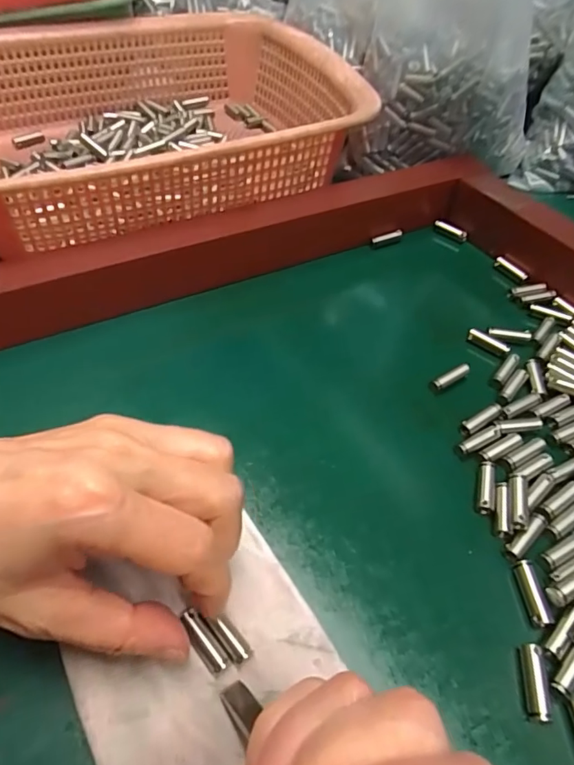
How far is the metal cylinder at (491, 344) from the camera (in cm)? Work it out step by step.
Opposite edges: (468, 332), (508, 354)
True span ≈ 2.7 cm
Span in the image = √((508 − 468)² + (354 − 332)²) = 46 px
Focal length ≈ 490 px
Depth = focal length × true span / span in the image = 490 × 2.7 / 46 = 28.8 cm
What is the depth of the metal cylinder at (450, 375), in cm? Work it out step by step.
Opposite edges: (433, 388), (469, 367)
True span ≈ 2.3 cm
Span in the image = √((469 − 433)² + (388 − 367)²) = 42 px
Depth = focal length × true span / span in the image = 490 × 2.3 / 42 = 26.8 cm
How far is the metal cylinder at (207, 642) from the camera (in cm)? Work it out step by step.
Opposite edges: (182, 612), (223, 671)
True span ≈ 2.7 cm
Span in the image = √((223 − 182)² + (671 − 612)²) = 72 px
Depth = focal length × true span / span in the image = 490 × 2.7 / 72 = 18.4 cm
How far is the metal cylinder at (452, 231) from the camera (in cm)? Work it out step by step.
Opposite edges: (434, 223), (466, 240)
True span ≈ 2.7 cm
Span in the image = √((466 − 434)² + (240 − 223)²) = 36 px
Depth = focal length × true span / span in the image = 490 × 2.7 / 36 = 36.8 cm
